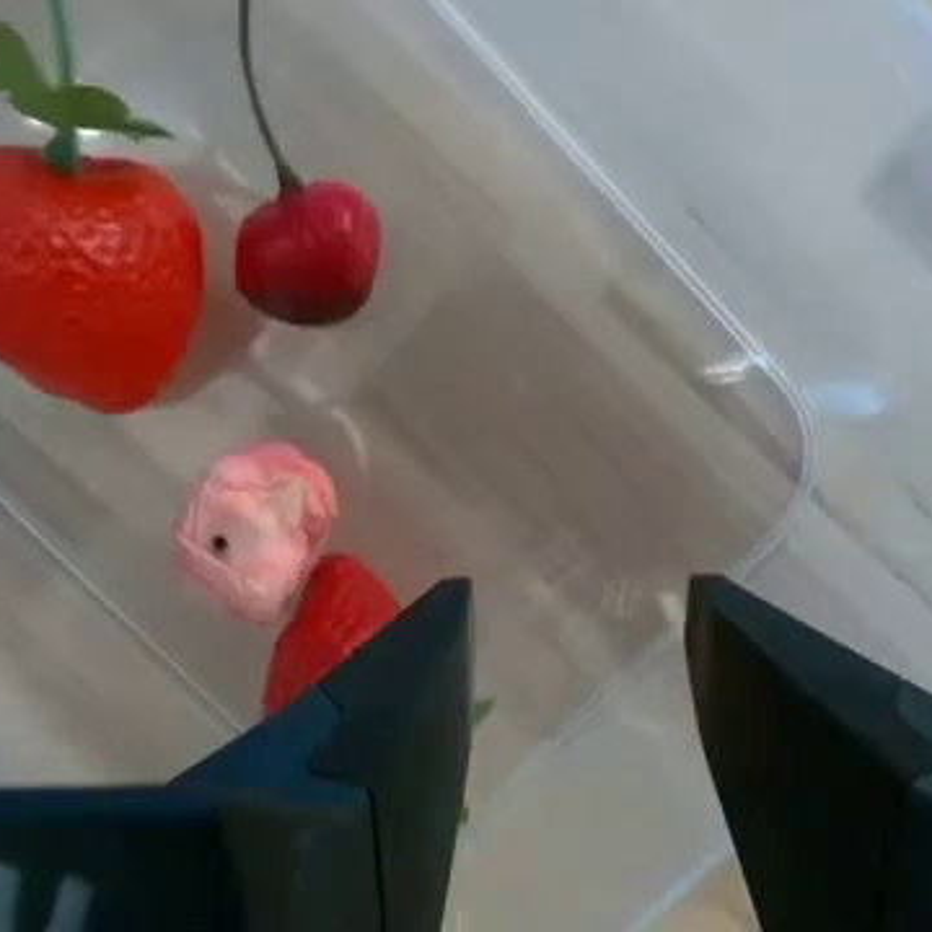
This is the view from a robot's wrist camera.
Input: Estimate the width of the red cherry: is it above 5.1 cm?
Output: No.
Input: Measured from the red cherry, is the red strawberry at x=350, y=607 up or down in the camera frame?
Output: Down.
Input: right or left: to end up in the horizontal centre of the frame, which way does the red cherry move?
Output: Right.
